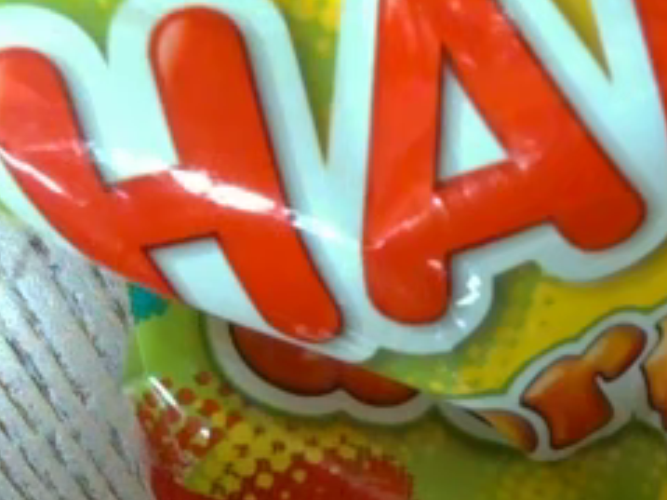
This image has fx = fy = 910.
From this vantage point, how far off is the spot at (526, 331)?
The spot at (526, 331) sits about 6.1 cm away.

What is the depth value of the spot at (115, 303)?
10.3 cm from the camera.

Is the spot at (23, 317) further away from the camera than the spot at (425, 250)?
yes

